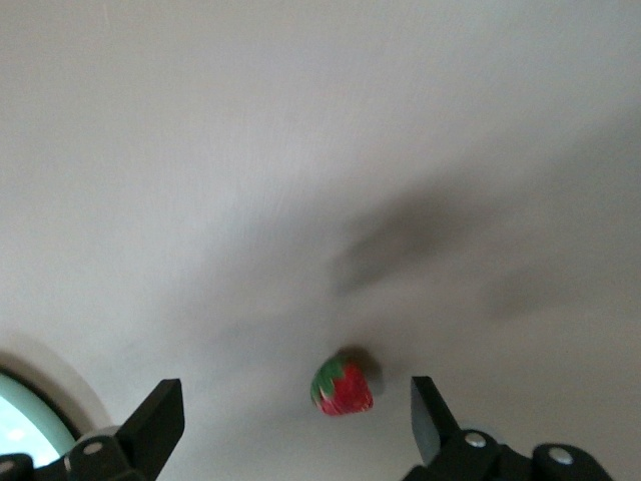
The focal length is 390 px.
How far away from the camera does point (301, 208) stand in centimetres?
20.2

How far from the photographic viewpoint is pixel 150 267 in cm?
25.1

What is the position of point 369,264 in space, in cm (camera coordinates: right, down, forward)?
(2.4, 1.1, 20.1)

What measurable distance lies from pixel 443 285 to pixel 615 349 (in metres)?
0.081

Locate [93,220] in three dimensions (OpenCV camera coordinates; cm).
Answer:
(-15.1, -1.4, 25.2)

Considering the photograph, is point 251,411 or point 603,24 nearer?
point 603,24

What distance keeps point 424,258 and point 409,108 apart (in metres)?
0.071

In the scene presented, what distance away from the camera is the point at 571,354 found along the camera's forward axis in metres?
0.184

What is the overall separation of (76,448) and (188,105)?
16.0 cm

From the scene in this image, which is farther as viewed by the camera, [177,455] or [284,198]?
[177,455]

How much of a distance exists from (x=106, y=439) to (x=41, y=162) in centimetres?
21.5

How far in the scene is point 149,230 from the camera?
241mm

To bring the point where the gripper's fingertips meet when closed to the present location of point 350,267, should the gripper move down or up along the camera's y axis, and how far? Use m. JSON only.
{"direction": "up", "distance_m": 0.047}

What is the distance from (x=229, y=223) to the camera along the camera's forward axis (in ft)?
0.722

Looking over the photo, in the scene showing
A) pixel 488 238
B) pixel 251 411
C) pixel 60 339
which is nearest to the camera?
pixel 488 238

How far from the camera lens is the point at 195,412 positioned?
0.961 ft

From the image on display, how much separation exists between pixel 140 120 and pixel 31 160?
0.098 metres

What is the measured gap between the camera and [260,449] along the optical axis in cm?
28.3

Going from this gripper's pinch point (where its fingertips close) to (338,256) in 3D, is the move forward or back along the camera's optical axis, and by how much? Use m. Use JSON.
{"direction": "forward", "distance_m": 0.042}

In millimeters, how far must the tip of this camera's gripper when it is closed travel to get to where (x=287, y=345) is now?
76

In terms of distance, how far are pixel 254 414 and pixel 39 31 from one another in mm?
267

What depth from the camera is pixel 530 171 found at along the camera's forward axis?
6.36 inches

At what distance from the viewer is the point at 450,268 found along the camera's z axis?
0.188 metres

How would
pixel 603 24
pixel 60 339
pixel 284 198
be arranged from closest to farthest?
pixel 603 24
pixel 284 198
pixel 60 339

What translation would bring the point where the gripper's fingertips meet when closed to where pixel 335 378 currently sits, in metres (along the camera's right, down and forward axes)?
(0.018, 0.020, 0.063)

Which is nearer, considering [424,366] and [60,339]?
[424,366]

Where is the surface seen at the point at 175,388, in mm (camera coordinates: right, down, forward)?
(-54, 54, 142)
